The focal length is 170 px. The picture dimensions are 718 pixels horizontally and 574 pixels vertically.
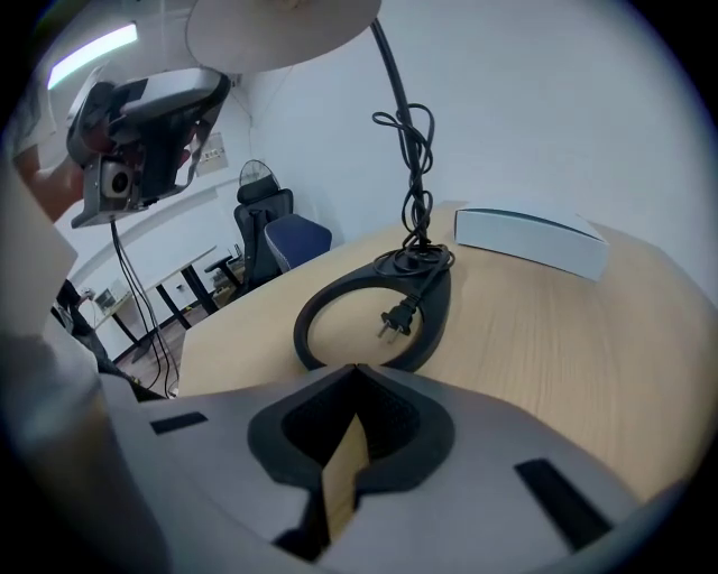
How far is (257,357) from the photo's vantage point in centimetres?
15.0

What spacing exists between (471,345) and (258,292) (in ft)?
1.00

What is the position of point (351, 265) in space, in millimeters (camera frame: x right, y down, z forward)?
(-16, -29, 284)

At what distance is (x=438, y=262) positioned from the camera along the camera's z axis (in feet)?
0.60

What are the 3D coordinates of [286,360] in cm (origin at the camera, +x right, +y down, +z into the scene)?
(-6.9, 7.3, 14.3)

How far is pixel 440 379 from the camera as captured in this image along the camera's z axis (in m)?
0.10

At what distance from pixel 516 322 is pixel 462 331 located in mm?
55

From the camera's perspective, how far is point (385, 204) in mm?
1013

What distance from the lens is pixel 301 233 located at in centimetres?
80.0

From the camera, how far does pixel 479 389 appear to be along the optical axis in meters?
0.09

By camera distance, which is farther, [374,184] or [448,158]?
[374,184]

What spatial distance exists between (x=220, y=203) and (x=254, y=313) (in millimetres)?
2637

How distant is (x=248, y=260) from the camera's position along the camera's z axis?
3.335 feet

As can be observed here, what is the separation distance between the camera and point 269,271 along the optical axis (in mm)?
990

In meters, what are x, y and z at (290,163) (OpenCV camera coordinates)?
(-0.751, -1.263, 1.503)

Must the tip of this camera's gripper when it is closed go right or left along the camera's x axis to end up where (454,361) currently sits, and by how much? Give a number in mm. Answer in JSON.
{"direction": "right", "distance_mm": 77}

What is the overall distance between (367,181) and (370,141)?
24.6cm

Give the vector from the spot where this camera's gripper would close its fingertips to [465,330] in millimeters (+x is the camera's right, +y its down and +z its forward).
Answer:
(97, -11, 24)

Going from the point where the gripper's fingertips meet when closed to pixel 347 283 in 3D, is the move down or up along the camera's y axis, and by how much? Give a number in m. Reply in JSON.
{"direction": "up", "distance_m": 0.052}

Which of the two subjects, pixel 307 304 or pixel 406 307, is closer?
pixel 406 307

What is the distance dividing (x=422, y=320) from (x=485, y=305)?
0.07 m

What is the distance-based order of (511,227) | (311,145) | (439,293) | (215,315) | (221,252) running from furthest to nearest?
(221,252) → (311,145) → (215,315) → (511,227) → (439,293)

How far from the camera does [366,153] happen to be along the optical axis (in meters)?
0.90

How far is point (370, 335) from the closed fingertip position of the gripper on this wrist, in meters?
0.05

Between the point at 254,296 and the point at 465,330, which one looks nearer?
the point at 465,330

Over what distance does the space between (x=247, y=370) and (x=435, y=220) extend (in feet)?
1.68

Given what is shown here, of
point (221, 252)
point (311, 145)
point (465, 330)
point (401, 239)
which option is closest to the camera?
point (465, 330)
